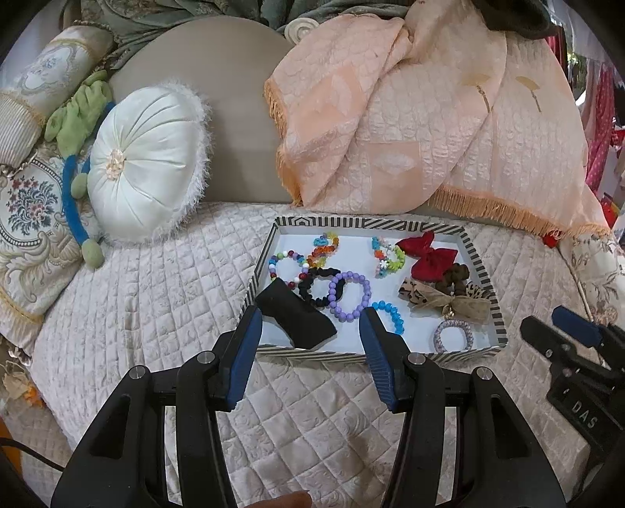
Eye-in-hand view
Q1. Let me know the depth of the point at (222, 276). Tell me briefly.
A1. 36.4 cm or so.

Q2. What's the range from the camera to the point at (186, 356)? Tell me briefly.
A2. Maybe 26.2 cm.

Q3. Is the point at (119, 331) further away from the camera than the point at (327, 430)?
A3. yes

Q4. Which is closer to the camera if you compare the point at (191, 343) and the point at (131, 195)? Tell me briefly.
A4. I'd say the point at (191, 343).

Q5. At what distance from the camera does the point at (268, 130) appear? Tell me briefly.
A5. About 44.1 cm from the camera.

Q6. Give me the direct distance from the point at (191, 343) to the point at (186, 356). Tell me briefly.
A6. Approximately 2.0 cm.

